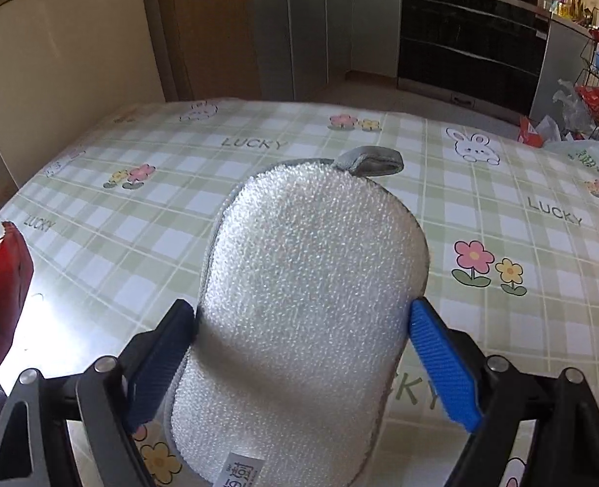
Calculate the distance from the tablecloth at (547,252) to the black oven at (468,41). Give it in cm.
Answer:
about 173.3 centimeters
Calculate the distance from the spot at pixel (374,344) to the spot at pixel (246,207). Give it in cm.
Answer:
about 7.0 centimeters
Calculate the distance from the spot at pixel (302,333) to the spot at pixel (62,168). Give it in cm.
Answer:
about 56.0 centimeters
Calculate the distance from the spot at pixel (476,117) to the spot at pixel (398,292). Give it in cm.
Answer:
about 187.7 centimeters
